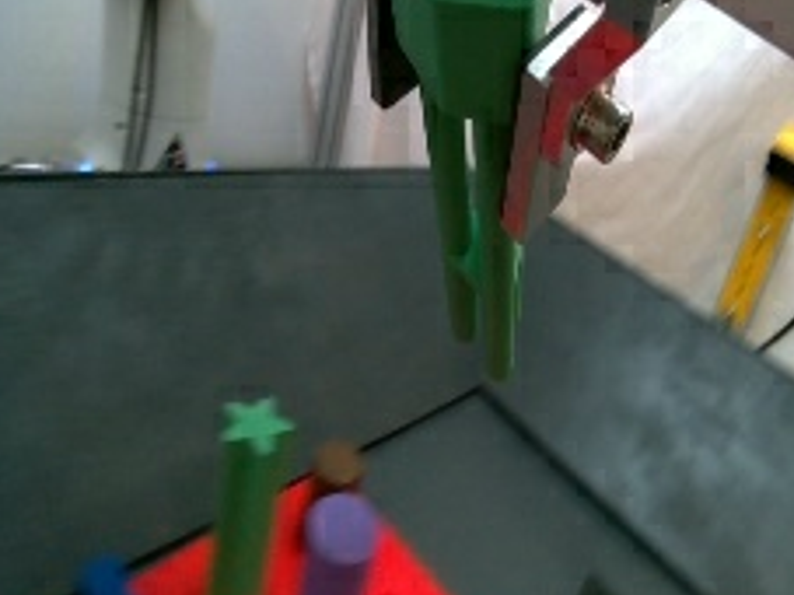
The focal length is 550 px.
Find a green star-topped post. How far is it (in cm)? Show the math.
Position in the image: (257, 439)
Edges: (219, 512), (271, 518)
Span in pixels = sqrt((271 - 219)^2 + (518 - 512)^2) = 52 px
Actual span: about 2.8 cm
Depth = focal length * actual span / span in pixels = 550 * 2.8 / 52 = 29.6 cm
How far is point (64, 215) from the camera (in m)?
0.378
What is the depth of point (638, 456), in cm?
57.6
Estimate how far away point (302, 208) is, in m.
0.525
